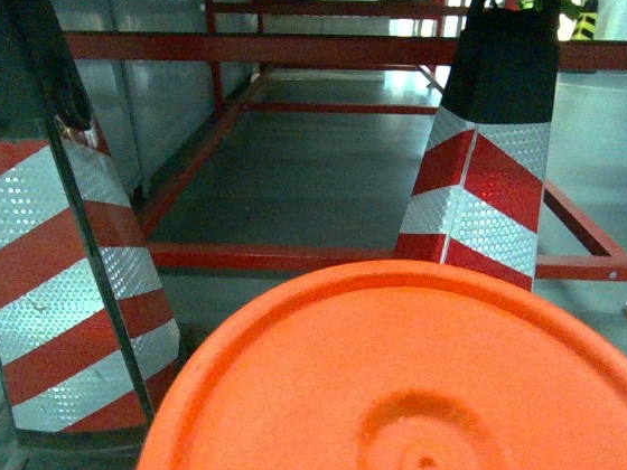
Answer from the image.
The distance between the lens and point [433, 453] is 11.1 centimetres.
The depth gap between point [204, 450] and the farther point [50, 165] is 35.4 centimetres.
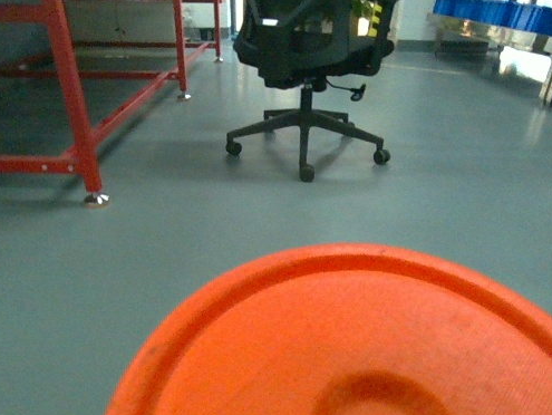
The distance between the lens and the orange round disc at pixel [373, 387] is 8.7 centimetres.
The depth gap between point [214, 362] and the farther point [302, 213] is 130.2 centimetres.
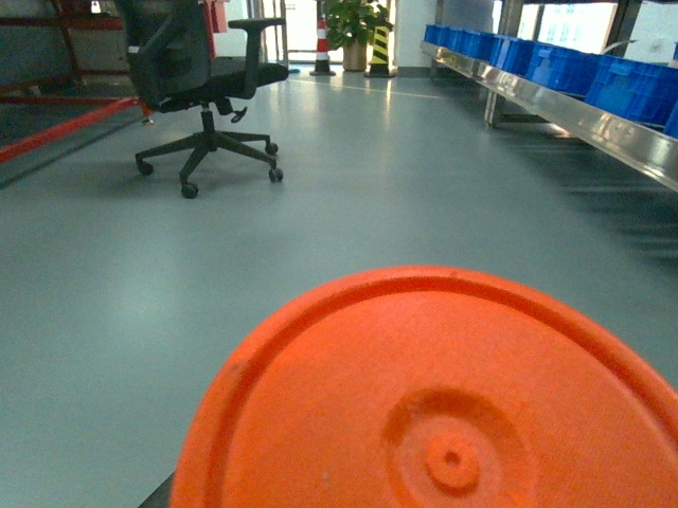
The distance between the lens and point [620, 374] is 10.1 centimetres.
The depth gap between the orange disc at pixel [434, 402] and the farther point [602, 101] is 128.5 centimetres.
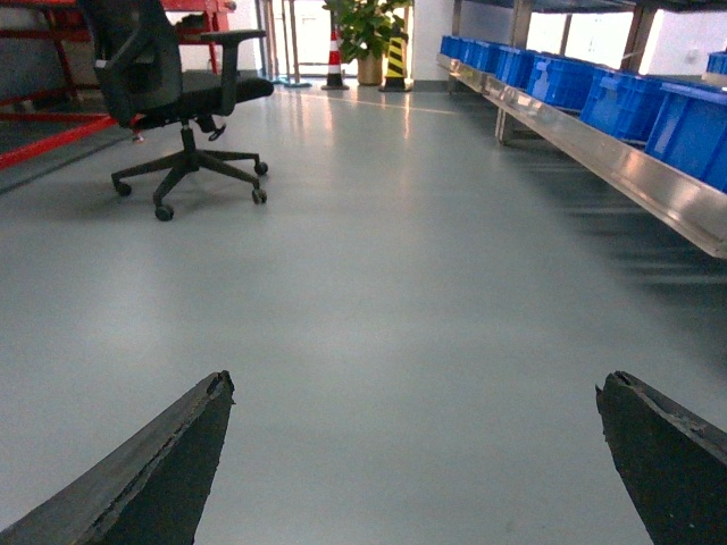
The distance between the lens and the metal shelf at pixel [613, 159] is 115.8 centimetres.
